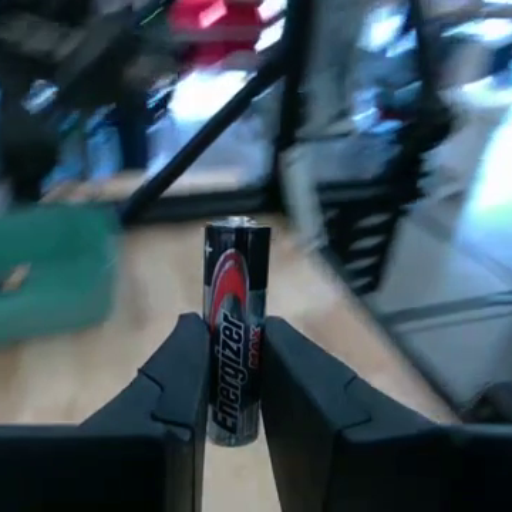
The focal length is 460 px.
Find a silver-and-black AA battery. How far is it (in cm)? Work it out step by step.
Pixel: (238, 239)
Edge pixels: (236, 218), (236, 445)
Size in the image = 445 - 218 = 227 px
Real size ≈ 4.9 cm
Distance from the camera = focal length * real size / size in the image = 460 * 4.9 / 227 = 9.9 cm
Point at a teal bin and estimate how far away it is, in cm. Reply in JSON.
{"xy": [54, 241], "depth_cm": 55.7}
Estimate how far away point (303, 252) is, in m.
0.622
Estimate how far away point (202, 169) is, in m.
0.814
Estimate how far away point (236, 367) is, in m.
0.097
